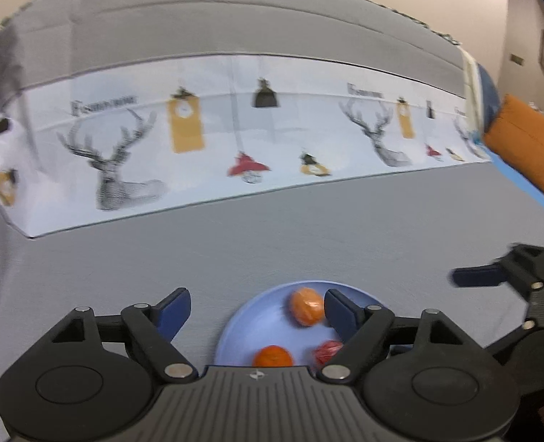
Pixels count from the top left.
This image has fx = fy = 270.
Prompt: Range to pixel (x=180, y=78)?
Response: about 0.441 m

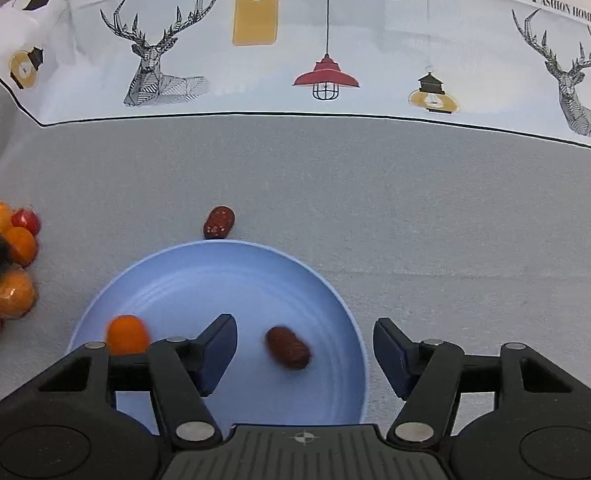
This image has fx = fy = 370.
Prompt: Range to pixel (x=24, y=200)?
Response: about 0.341 m

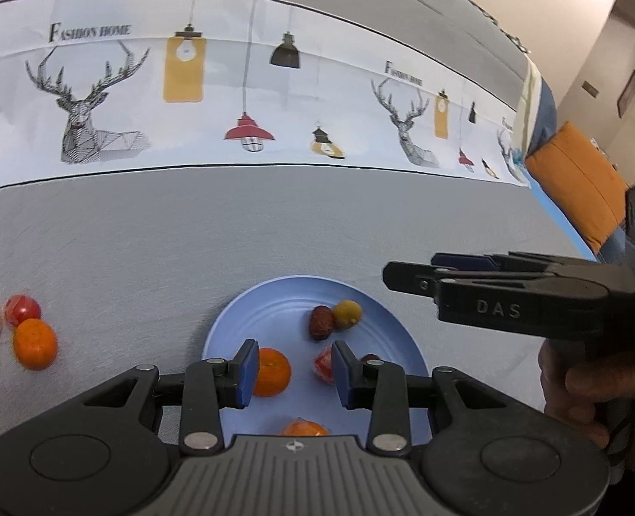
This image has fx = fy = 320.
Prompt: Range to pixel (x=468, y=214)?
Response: about 0.599 m

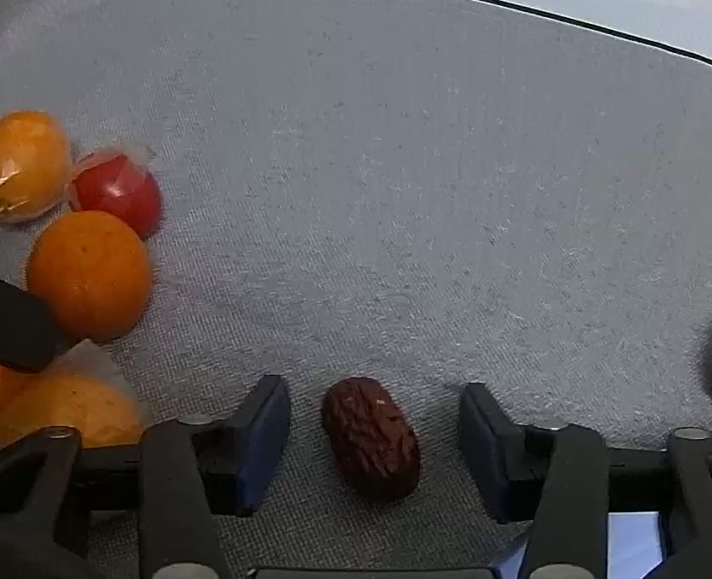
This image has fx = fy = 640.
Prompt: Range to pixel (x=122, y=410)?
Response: about 0.149 m

